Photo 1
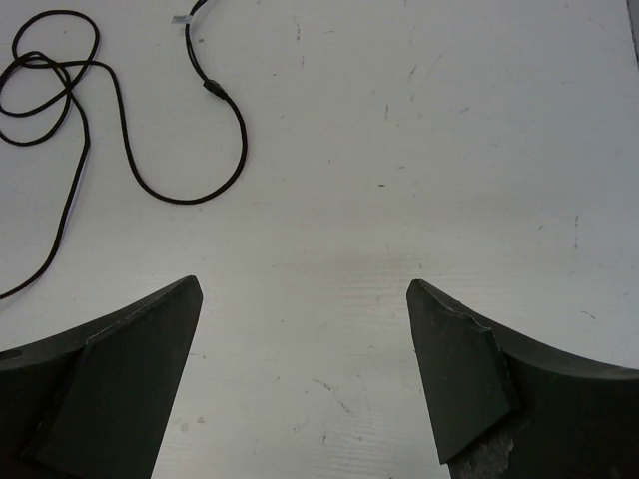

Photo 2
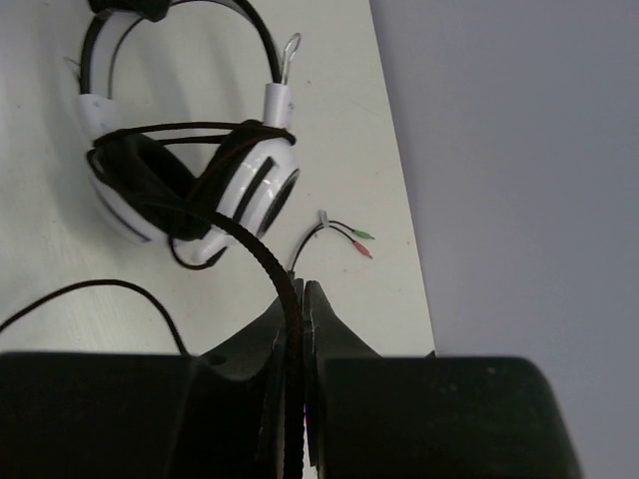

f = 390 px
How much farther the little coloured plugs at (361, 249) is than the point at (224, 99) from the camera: 145 mm.
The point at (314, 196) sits 528 mm from the camera.
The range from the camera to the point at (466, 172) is 587 mm.
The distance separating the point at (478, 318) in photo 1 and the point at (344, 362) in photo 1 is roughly 196 mm.
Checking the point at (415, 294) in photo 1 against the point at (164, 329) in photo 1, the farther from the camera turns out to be the point at (415, 294) in photo 1.
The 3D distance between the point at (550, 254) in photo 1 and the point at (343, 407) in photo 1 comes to 181 mm.
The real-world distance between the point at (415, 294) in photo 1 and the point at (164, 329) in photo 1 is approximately 85 mm.
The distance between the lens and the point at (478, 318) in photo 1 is 106 mm.
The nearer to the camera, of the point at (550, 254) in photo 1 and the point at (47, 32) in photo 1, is the point at (550, 254) in photo 1.
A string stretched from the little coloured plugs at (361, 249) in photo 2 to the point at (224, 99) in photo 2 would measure 284 mm.
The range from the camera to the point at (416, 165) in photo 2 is 643 mm.
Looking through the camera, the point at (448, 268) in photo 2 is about 656 mm away.
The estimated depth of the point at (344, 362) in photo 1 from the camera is 288 mm.
